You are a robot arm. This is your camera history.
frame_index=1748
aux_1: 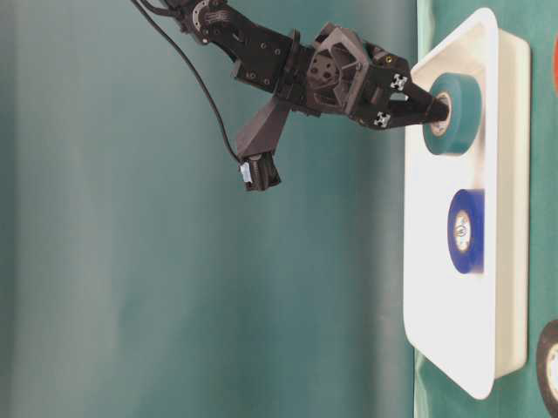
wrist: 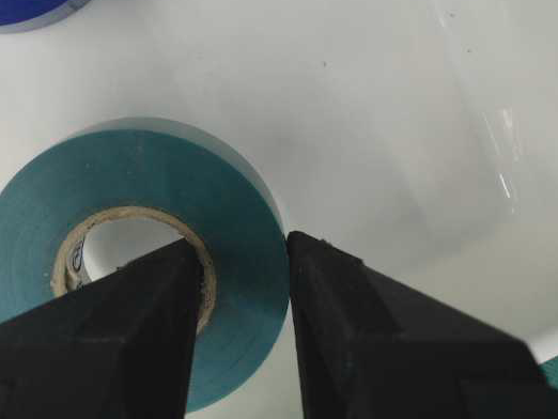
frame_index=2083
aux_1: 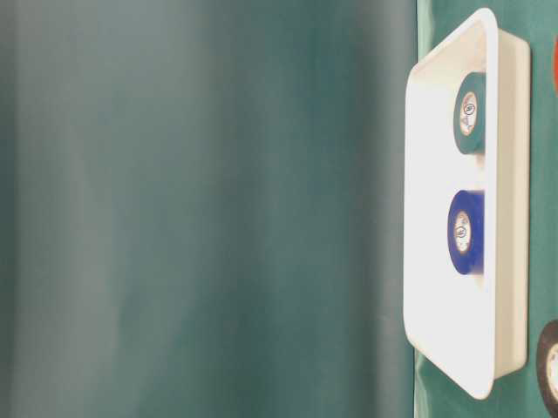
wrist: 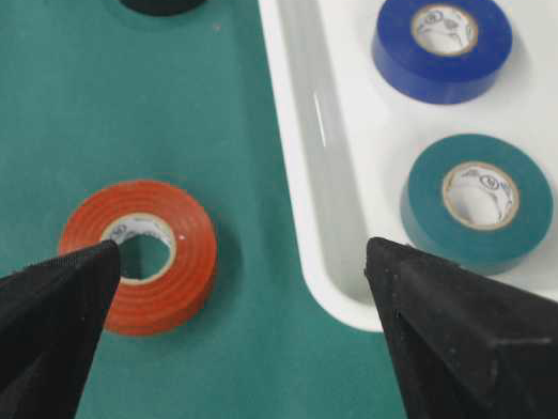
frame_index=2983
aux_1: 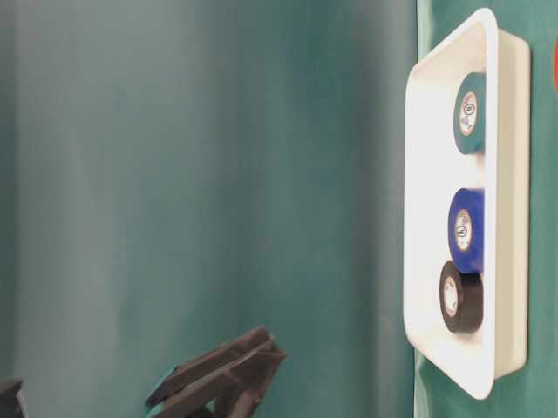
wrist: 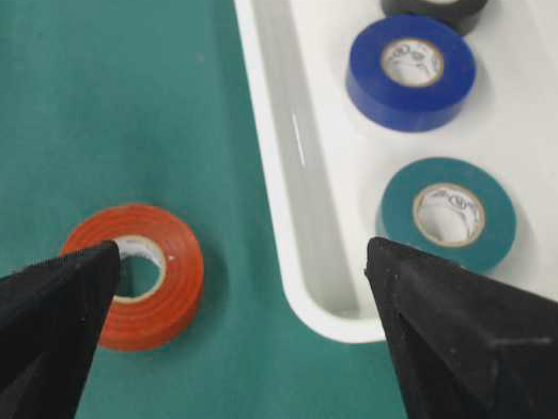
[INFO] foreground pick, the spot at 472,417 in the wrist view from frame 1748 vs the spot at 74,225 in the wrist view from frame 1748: The spot at 472,417 in the wrist view from frame 1748.
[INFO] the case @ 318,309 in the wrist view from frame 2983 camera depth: 31 cm.
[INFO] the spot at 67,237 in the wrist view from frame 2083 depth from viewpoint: 32 cm.
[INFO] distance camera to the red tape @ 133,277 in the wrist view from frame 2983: 35 cm.
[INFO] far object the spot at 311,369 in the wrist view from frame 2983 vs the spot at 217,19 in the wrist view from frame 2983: The spot at 217,19 in the wrist view from frame 2983.
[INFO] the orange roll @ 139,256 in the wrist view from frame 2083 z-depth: 33 cm.
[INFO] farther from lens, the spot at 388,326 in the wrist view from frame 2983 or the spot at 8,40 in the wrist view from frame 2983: The spot at 8,40 in the wrist view from frame 2983.
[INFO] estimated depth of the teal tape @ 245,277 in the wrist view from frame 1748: 14 cm.
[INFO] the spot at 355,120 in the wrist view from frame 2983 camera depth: 41 cm.
